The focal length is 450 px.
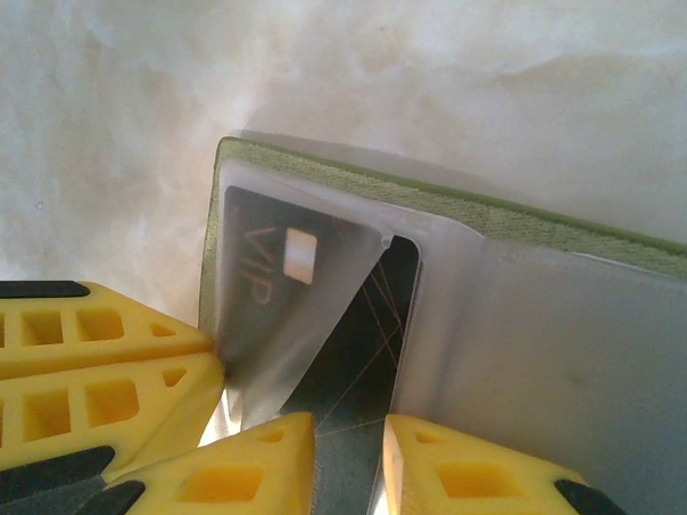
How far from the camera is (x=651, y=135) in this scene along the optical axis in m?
0.070

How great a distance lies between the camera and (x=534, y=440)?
7.9 centimetres

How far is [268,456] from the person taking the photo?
71mm

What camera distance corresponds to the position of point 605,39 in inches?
2.83

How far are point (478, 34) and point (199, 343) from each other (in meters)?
0.097

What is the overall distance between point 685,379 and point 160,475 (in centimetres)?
8.1

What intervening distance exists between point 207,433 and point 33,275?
0.125 meters

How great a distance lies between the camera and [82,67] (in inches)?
6.27

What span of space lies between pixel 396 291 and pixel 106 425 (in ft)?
0.214

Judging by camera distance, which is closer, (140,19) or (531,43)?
(531,43)

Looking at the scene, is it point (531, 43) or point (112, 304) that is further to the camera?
point (112, 304)

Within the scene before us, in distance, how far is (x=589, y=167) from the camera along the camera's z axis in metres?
0.075

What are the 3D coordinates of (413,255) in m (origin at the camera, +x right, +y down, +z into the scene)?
(0.013, 0.000, 0.084)

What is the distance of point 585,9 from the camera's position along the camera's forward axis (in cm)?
7.3

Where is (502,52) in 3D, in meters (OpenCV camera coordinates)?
(0.029, -0.037, 0.081)

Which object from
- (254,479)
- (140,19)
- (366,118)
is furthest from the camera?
(140,19)

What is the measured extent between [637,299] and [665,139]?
2.6 cm

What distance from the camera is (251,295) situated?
0.109 m

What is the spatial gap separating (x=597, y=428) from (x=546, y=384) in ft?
0.034

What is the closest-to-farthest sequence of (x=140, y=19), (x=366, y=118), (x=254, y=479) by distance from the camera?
1. (x=254, y=479)
2. (x=366, y=118)
3. (x=140, y=19)

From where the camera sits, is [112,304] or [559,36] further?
[112,304]

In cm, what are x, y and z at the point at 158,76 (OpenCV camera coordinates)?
(-5.6, -5.5, 13.6)

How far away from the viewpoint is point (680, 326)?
67 millimetres
